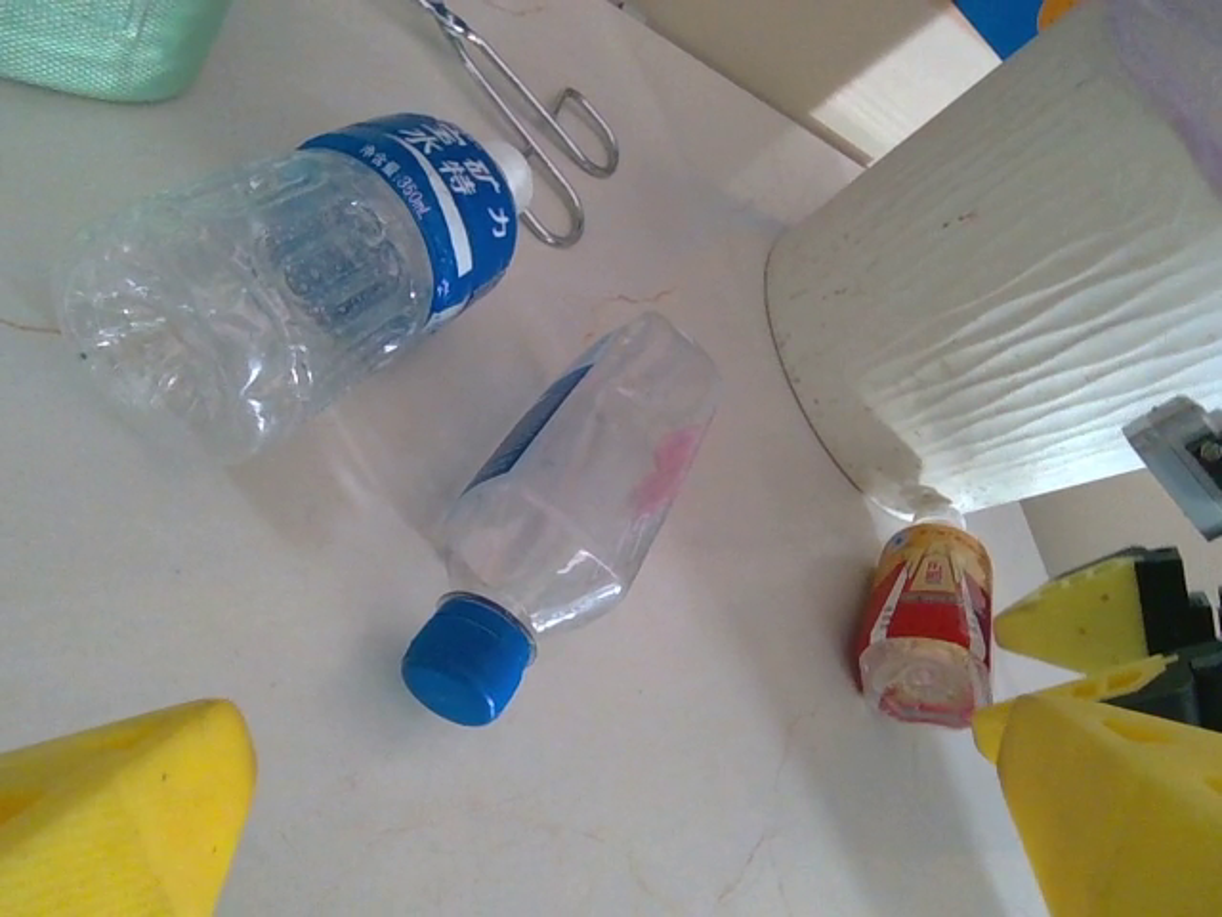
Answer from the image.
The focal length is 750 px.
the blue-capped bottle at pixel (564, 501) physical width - 57 millimeters.
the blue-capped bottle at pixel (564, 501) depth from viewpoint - 220 millimeters.
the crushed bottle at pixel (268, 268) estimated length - 126 millimeters.
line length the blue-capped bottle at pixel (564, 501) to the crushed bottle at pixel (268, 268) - 99 millimeters.
